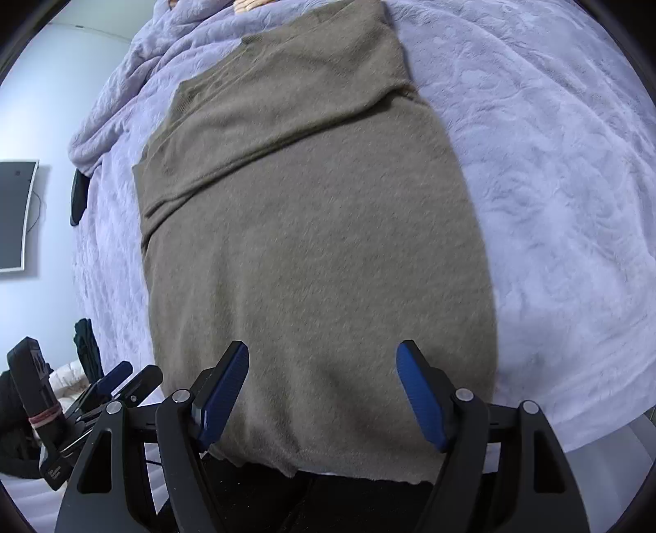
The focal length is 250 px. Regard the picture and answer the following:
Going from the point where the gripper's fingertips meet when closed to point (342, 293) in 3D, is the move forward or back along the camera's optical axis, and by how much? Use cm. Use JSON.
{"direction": "forward", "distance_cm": 4.3}

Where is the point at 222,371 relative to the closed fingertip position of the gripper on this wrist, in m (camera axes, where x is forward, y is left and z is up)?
(-0.041, 0.039, 0.001)

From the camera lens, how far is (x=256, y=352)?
0.20 meters

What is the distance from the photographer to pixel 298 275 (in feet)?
0.62

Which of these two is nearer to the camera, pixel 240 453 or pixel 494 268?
pixel 494 268

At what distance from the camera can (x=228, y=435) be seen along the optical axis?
21.7 centimetres

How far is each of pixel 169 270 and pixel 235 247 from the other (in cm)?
12.3

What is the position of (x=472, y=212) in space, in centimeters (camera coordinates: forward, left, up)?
(13.5, -9.6, 4.2)

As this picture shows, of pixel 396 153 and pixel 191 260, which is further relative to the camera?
pixel 191 260

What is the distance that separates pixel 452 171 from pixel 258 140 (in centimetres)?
16.8

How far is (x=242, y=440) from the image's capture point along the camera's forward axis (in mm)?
206

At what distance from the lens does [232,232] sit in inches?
8.80

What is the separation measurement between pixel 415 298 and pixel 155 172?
37.5 cm

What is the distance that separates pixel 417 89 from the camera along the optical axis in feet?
0.49

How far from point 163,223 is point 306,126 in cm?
22.9

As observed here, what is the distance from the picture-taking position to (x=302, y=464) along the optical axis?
0.18 m

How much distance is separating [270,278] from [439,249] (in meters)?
0.13

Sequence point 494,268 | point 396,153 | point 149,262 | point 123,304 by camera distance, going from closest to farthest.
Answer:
1. point 494,268
2. point 396,153
3. point 149,262
4. point 123,304

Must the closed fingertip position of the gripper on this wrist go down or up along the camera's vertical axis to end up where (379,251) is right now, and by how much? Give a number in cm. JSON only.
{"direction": "up", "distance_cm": 5.5}

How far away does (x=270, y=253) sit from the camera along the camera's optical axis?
200 mm

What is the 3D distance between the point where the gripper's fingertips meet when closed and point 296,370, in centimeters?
6.5

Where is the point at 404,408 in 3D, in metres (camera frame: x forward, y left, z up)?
(0.150, -0.057, -0.089)

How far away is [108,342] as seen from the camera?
0.46m

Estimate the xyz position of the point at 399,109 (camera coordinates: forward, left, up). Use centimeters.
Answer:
(15.0, -5.9, 12.7)

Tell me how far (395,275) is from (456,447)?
0.389 ft

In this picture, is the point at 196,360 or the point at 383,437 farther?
the point at 196,360

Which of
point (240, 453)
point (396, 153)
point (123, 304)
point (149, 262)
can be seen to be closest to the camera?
point (396, 153)
